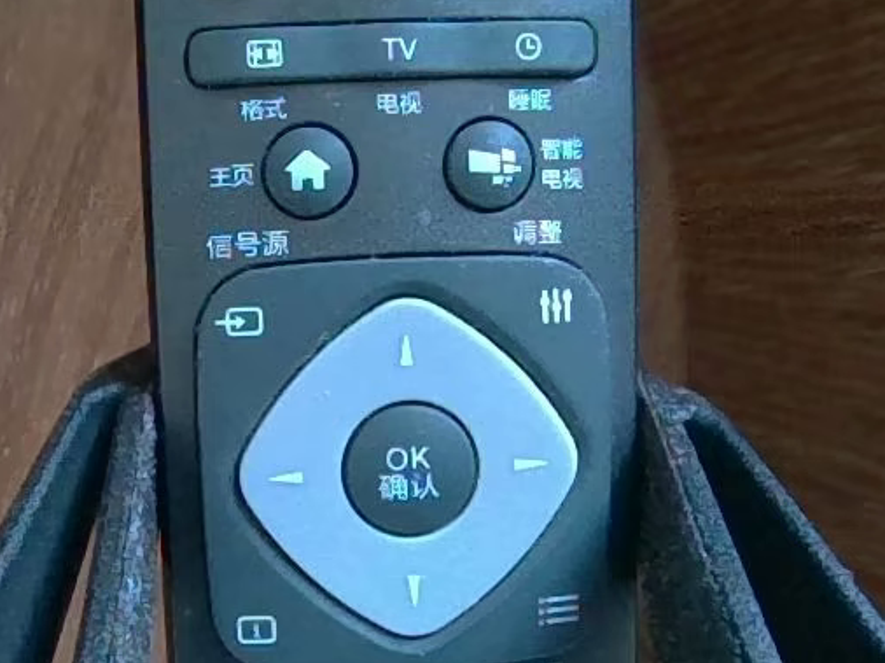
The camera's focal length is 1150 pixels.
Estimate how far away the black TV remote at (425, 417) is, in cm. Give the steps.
True size ≈ 4.8 cm
Opposite edges: (158, 421), (636, 415)
Size in pixels = √((636 − 158)² + (421 − 415)²) = 478 px
Distance = focal length × true size / size in pixels = 1150 × 4.8 / 478 = 11.5 cm
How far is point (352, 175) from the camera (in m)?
0.114
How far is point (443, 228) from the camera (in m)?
0.115
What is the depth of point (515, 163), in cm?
11.3
